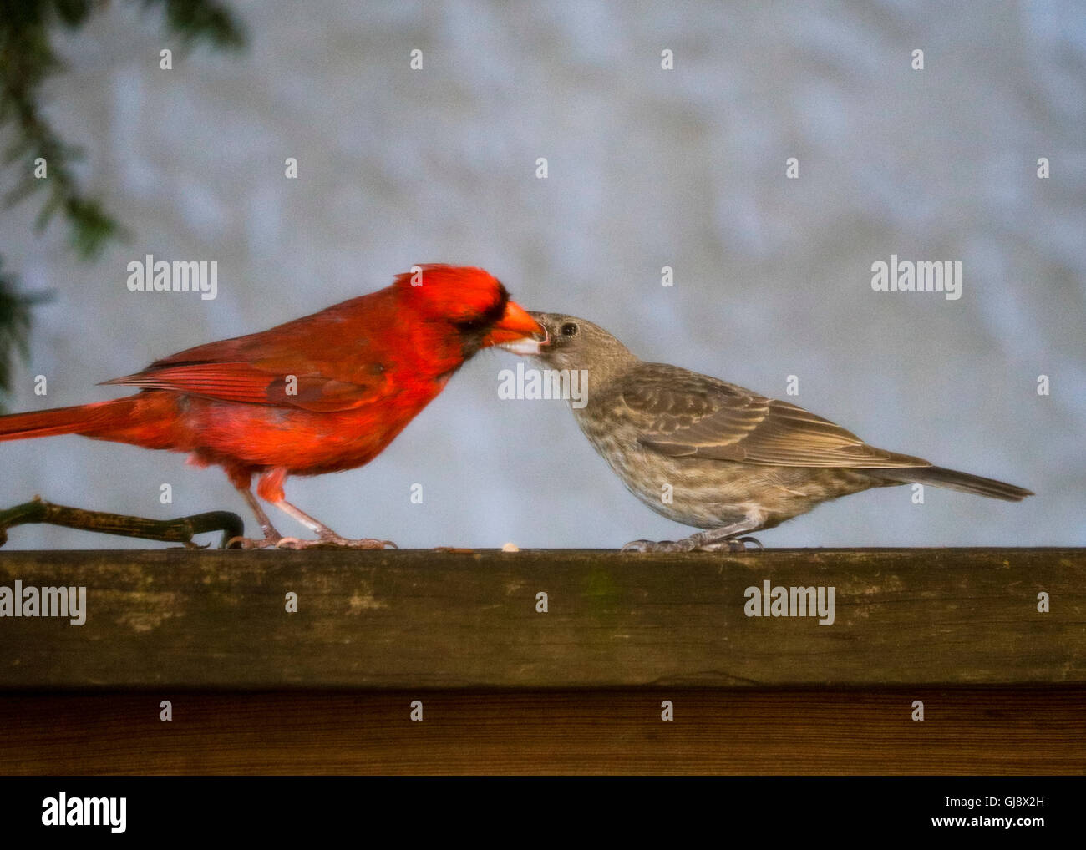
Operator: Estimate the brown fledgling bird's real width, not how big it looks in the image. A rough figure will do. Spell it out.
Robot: five centimetres
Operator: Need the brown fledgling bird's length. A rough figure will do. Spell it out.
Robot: seventeen centimetres
